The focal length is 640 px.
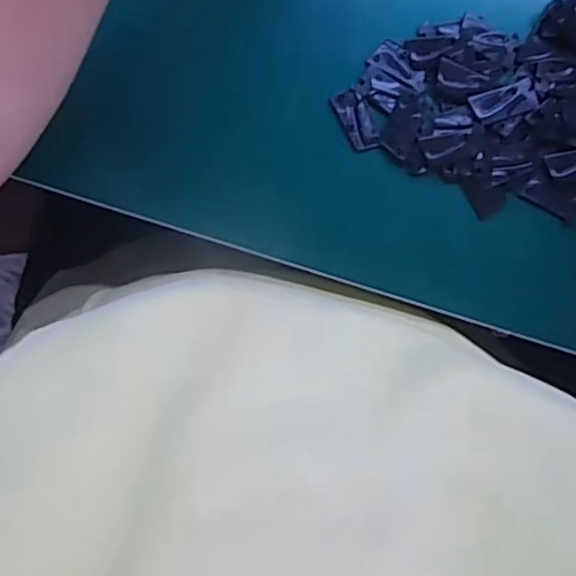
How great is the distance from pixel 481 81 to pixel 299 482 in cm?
21.8

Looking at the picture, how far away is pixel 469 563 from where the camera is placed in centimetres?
21.6

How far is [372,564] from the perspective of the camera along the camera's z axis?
0.201m

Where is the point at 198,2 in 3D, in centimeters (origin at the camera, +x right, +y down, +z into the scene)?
(-4.8, -15.0, 31.6)

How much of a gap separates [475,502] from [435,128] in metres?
0.178

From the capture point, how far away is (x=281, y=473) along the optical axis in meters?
0.203

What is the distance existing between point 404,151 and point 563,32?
0.337 ft

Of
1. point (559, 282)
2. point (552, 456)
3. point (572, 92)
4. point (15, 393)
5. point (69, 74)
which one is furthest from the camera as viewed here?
point (559, 282)

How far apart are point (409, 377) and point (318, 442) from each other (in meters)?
0.054

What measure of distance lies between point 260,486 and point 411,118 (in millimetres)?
201

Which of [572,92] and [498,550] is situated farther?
[572,92]

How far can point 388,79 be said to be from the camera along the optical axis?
1.046ft

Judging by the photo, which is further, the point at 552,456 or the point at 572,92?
the point at 572,92

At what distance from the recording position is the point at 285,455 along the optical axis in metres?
0.208

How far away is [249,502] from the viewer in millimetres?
190

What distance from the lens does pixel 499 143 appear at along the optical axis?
32.2 cm

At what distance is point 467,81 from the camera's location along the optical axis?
31.4cm

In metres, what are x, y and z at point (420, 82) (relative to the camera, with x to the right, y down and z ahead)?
(0.070, -0.108, 0.320)

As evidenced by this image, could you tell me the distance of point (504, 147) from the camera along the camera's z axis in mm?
323

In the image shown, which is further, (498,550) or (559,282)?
(559,282)

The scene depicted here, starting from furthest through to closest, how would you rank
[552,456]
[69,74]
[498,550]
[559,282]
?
[559,282] > [69,74] > [552,456] > [498,550]

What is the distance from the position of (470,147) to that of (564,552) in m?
0.181

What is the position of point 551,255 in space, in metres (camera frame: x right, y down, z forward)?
(0.142, -0.019, 0.342)
